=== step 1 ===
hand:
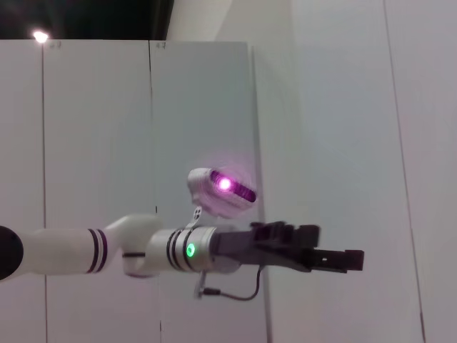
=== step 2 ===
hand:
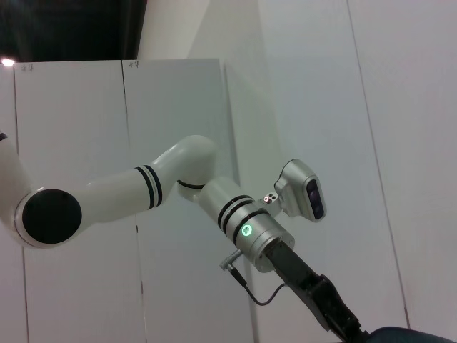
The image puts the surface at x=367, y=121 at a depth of 0.77 m.
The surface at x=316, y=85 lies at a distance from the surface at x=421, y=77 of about 0.30 m.
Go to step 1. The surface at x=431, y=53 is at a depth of 0.65 m.
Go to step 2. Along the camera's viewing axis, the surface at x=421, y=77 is 0.65 m out.
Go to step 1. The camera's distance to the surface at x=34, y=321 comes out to 1.27 m.
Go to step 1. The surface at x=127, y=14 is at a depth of 3.94 m.
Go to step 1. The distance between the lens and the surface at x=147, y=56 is 1.46 m.
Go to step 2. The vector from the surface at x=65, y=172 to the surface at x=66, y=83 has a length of 0.30 m.
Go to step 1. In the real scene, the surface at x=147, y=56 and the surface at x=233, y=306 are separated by 0.86 m, point to point.
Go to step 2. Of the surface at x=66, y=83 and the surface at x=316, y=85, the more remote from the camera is the surface at x=66, y=83.
